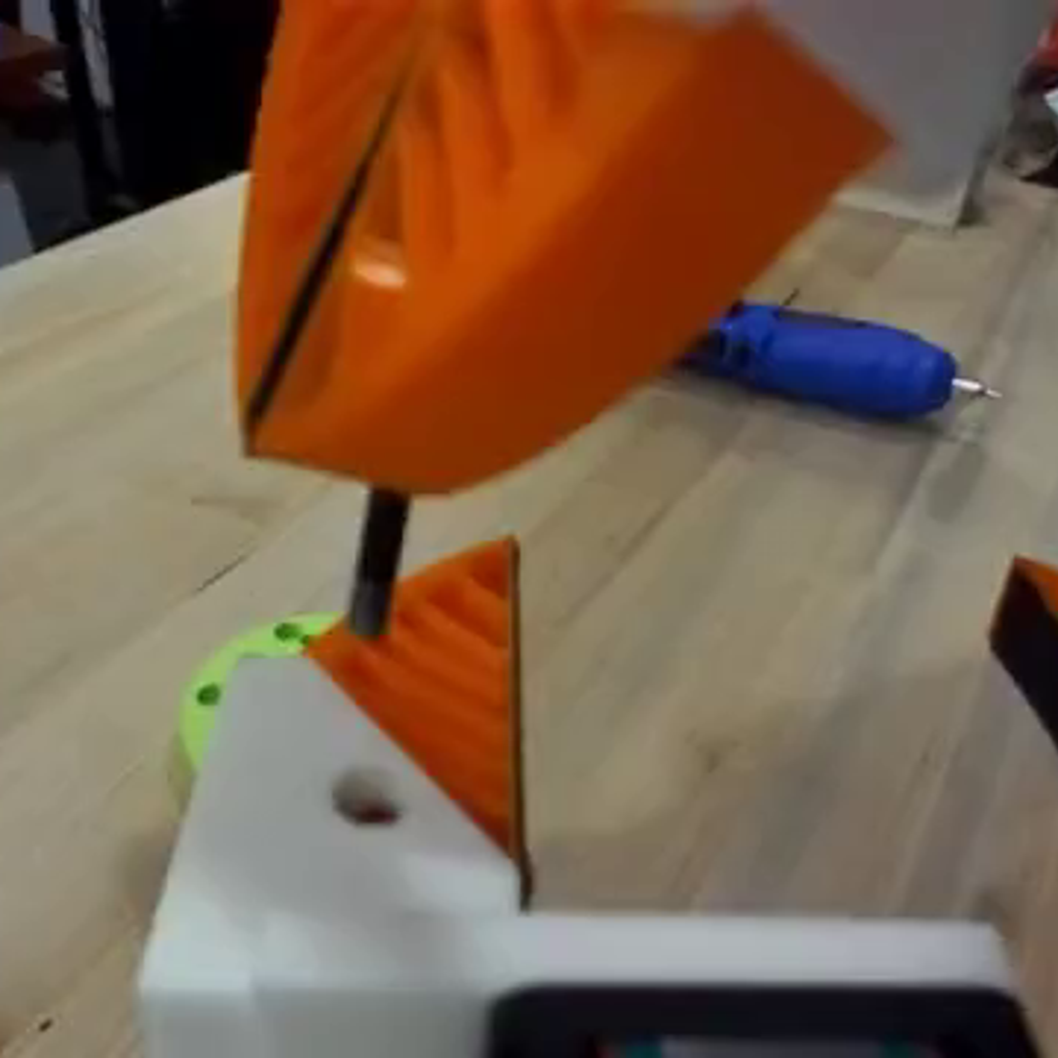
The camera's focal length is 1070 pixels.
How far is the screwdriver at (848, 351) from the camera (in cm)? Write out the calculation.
Physical size ≈ 4.4 cm
Opposite edges: (836, 405), (855, 322)
Size in pixels = √((855 - 836)² + (405 - 322)²) = 85 px
Distance = focal length · physical size / size in pixels = 1070 · 4.4 / 85 = 55.4 cm
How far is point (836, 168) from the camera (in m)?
0.074
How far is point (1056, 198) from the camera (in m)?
0.857
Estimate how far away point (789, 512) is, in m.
0.499
